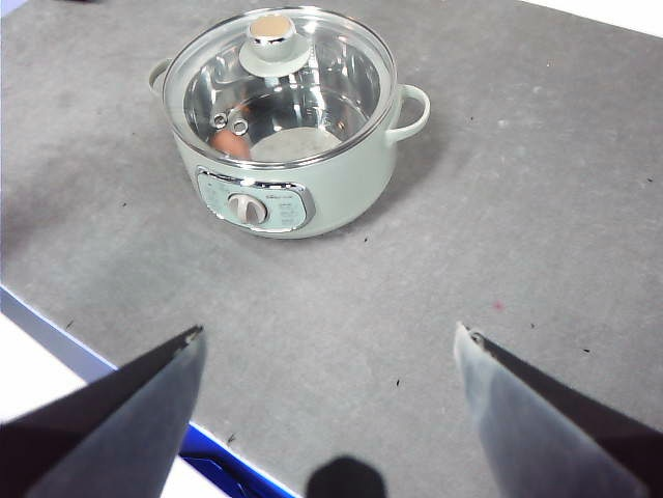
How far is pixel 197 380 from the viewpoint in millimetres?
120

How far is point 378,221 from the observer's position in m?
0.541

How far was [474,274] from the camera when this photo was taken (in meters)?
0.499

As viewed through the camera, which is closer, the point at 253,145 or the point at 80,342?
the point at 80,342

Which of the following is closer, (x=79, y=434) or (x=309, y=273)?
(x=79, y=434)

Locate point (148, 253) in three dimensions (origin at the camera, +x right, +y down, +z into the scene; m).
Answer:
(-0.217, 0.007, 0.532)

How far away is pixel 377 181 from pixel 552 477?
1.404 ft

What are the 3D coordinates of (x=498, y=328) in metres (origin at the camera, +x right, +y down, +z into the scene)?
(0.159, 0.081, 0.467)

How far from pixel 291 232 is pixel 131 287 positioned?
0.187 m

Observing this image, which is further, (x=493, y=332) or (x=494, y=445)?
(x=493, y=332)

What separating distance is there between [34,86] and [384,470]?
2.331 ft

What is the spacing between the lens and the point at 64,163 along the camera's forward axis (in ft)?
1.995

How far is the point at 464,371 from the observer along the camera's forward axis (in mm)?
127

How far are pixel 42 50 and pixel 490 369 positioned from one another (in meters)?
0.869

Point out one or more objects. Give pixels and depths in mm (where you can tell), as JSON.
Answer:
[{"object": "table", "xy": [519, 260], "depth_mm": 505}, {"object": "egg", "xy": [234, 147]}, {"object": "pot", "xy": [342, 176], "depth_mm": 449}, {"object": "shut glass lid", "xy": [312, 79]}]

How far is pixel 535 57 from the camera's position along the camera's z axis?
67.1cm

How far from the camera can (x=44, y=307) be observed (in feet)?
1.641

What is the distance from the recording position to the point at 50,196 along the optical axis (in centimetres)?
58.1
